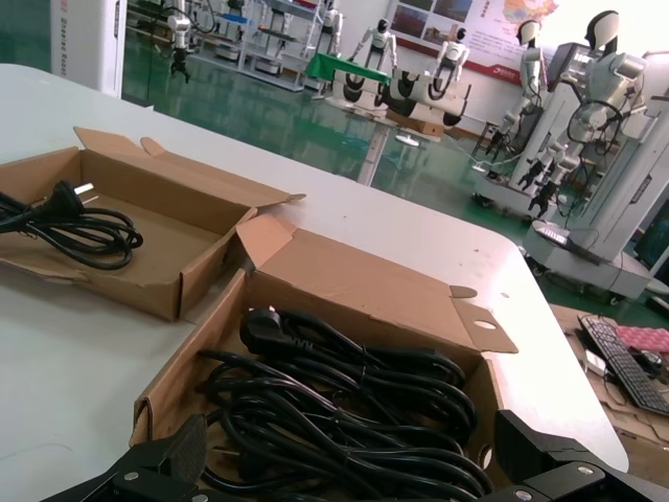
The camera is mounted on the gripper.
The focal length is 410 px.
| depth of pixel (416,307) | 17.2in |
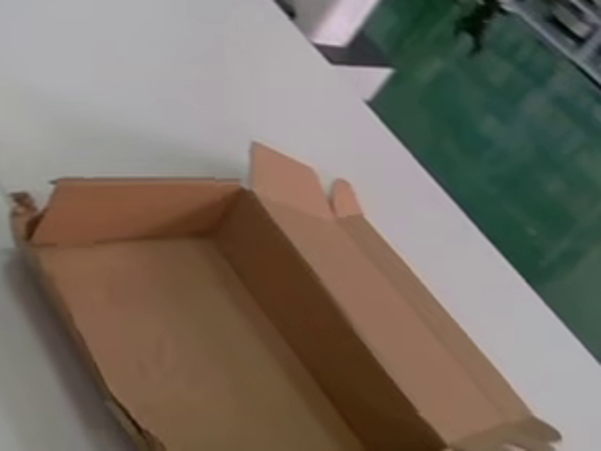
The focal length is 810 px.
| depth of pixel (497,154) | 129.8in |
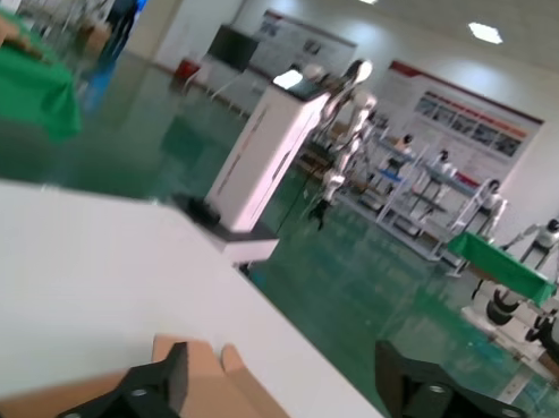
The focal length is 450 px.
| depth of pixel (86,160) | 109.7in |
